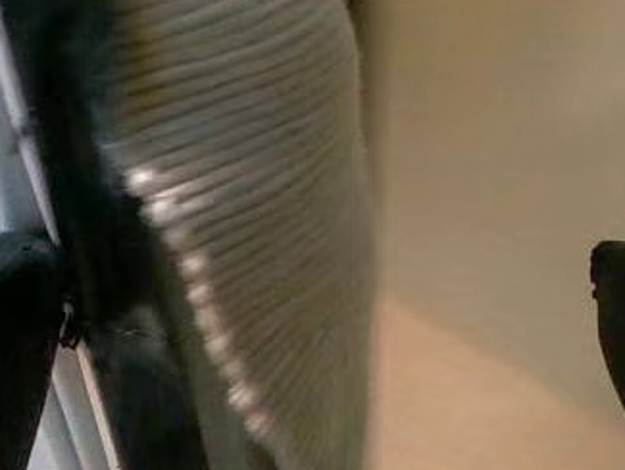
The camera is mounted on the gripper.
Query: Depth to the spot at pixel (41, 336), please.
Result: About 3.3 in
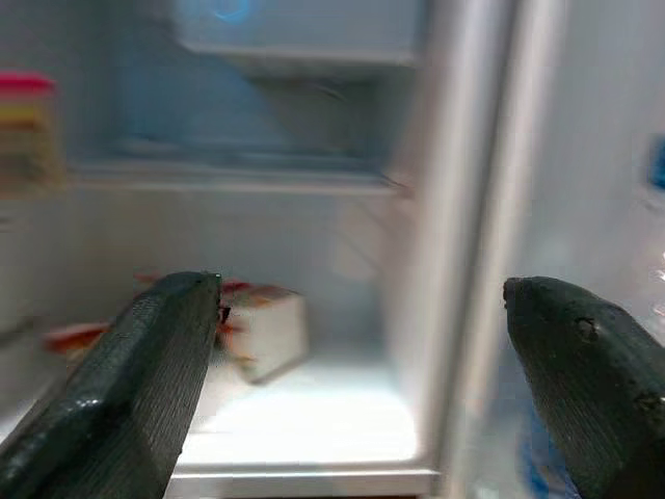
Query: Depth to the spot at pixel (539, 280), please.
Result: About 3.5 in
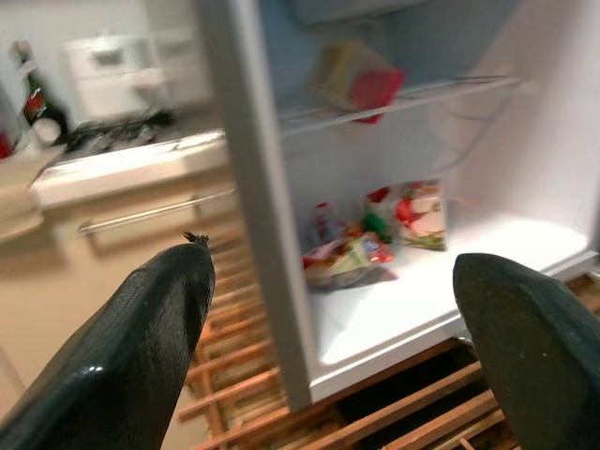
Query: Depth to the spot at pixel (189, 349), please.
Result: About 3.3 in
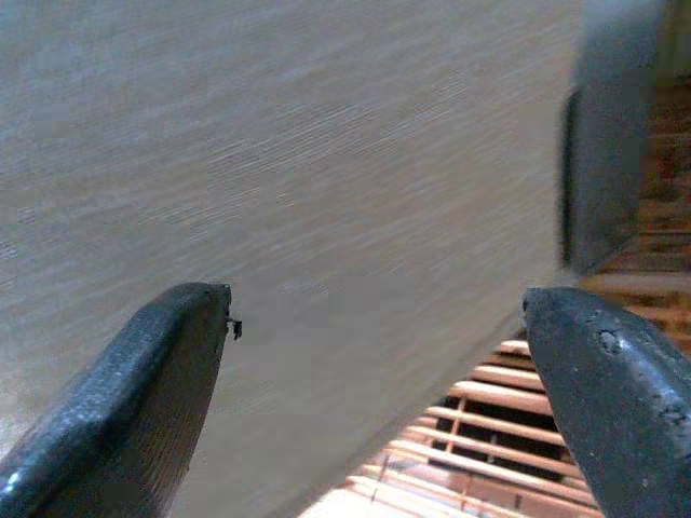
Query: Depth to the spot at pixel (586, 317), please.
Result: About 3.0 in
